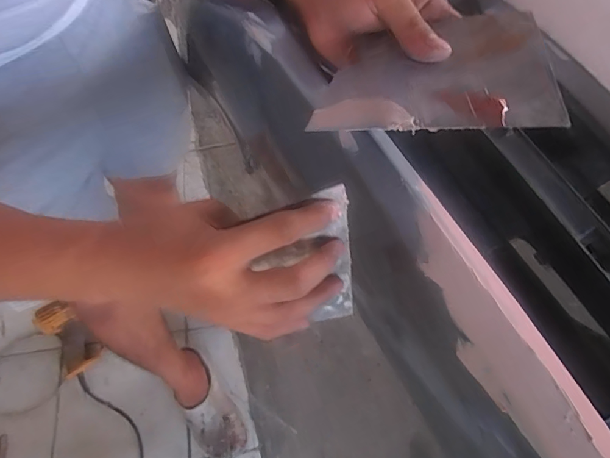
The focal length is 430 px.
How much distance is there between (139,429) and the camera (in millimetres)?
1034

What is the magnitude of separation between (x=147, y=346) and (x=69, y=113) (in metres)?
0.495

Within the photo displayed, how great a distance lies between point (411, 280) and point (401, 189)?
0.064m

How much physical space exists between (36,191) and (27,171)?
29 millimetres

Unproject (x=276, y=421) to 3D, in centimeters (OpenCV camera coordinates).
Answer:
(-6.7, 46.4, 104.3)

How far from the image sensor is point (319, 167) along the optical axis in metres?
0.404

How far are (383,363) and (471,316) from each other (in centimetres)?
92.4

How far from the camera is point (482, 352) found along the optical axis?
0.253 meters

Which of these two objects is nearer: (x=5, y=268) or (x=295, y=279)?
(x=295, y=279)

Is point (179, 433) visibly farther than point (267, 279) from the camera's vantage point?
Yes

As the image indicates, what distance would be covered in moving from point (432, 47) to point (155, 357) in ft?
2.622

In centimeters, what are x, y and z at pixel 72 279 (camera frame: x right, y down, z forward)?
(-15.0, 3.3, 28.3)

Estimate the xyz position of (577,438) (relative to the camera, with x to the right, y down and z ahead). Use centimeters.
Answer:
(14.8, 11.3, 22.7)

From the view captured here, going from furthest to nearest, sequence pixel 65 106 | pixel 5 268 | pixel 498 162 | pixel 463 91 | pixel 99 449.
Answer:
1. pixel 99 449
2. pixel 65 106
3. pixel 498 162
4. pixel 5 268
5. pixel 463 91

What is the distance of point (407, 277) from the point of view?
0.299 meters

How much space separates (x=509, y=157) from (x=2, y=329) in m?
1.287

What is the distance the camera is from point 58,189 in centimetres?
52.4

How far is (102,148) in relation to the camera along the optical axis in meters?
0.539

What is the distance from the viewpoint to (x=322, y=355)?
3.692ft

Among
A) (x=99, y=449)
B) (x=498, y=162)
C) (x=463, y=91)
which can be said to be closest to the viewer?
(x=463, y=91)

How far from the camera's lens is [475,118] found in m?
0.232

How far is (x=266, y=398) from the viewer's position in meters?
1.068

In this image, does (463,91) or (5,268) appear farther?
(5,268)
